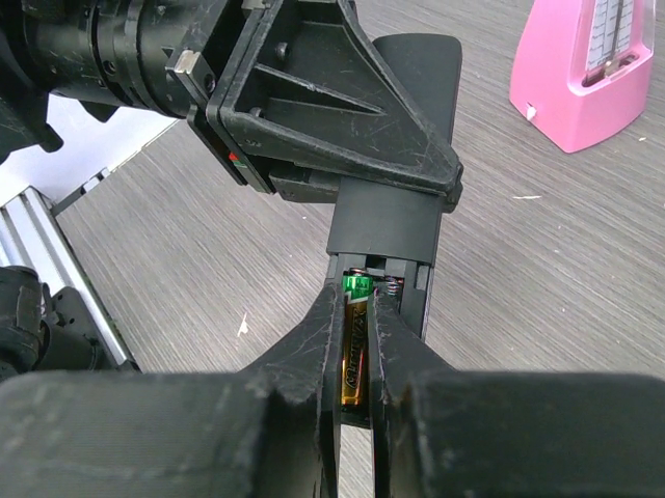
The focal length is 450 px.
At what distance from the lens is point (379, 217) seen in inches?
6.02

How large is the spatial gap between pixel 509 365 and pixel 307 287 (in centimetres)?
19.3

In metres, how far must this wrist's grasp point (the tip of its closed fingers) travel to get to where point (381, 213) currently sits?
0.03

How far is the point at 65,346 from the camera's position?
0.42m

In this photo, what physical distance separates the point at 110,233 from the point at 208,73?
1.484ft

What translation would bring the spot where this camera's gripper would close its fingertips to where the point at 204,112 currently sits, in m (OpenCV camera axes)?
(-0.053, -0.066, 0.013)

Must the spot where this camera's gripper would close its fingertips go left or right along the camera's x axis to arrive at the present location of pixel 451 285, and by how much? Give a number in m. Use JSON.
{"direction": "right", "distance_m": 0.096}

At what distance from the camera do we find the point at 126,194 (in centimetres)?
57.4

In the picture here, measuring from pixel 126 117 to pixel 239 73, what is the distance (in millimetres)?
573

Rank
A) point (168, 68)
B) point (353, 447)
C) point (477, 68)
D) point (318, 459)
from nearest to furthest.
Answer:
1. point (318, 459)
2. point (168, 68)
3. point (353, 447)
4. point (477, 68)

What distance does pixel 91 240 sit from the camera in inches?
21.71

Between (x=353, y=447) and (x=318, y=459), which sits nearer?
(x=318, y=459)

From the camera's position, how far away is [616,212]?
1.225 feet

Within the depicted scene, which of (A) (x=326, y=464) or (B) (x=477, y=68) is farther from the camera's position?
(B) (x=477, y=68)

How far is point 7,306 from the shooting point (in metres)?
0.36

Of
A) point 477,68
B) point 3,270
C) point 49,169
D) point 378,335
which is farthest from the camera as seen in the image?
point 49,169

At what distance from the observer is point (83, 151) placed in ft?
2.12

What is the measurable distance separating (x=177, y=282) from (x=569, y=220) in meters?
0.39

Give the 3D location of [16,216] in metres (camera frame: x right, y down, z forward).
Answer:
(-0.412, -0.043, 0.616)

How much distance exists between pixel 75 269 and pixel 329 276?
47.5cm

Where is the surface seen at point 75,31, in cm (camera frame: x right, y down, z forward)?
(-10.6, -9.0, 19.3)

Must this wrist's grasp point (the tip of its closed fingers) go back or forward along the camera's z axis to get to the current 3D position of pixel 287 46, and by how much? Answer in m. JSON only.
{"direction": "forward", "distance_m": 0.020}

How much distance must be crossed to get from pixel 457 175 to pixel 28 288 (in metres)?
0.38

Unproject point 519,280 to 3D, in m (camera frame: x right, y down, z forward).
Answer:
(0.159, 0.027, 0.371)

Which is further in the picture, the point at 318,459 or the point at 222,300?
the point at 222,300

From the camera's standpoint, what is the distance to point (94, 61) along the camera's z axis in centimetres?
19.6

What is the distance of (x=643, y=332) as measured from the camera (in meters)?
0.32
